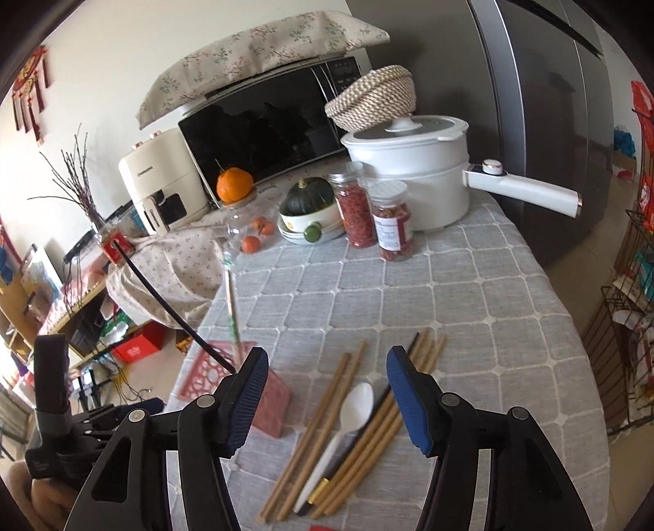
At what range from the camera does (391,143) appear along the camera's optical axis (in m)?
0.309

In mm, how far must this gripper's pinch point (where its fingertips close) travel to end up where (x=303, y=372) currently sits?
189

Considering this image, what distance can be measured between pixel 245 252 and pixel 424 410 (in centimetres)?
55.3

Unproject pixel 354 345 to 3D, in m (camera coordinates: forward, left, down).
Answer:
(0.308, -0.032, 0.073)

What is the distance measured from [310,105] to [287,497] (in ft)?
2.275

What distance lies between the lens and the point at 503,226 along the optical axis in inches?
14.32

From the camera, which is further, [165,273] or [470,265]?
[165,273]

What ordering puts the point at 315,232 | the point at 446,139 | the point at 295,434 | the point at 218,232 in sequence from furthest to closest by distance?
1. the point at 218,232
2. the point at 315,232
3. the point at 446,139
4. the point at 295,434

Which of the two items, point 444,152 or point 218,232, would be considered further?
point 218,232

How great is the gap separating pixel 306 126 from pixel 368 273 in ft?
1.296

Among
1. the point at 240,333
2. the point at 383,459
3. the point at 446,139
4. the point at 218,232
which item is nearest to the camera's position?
the point at 383,459

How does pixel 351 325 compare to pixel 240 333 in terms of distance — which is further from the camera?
pixel 240 333

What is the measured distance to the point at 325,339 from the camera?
328 mm

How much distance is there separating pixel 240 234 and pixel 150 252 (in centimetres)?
32.8

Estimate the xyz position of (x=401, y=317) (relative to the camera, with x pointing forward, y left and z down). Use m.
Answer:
(0.315, -0.094, 0.039)

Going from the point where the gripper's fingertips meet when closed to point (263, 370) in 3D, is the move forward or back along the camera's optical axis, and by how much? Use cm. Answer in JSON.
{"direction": "back", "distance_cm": 2.2}

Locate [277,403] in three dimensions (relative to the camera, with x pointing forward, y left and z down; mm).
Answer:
(253, 57, 128)

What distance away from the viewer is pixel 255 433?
0.253 meters

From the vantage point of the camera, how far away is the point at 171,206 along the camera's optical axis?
0.566 metres

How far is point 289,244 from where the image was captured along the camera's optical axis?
0.528 meters

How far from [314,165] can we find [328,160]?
38mm

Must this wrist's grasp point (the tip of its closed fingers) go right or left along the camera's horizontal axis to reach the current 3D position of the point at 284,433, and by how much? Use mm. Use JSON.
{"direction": "left", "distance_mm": 51}

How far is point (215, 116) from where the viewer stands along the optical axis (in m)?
0.425

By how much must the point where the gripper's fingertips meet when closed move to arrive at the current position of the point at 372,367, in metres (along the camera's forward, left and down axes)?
(0.150, -0.049, 0.056)

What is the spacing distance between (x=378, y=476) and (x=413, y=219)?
36.9 cm

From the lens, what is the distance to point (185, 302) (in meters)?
0.677

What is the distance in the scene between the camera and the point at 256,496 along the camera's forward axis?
19.3 centimetres
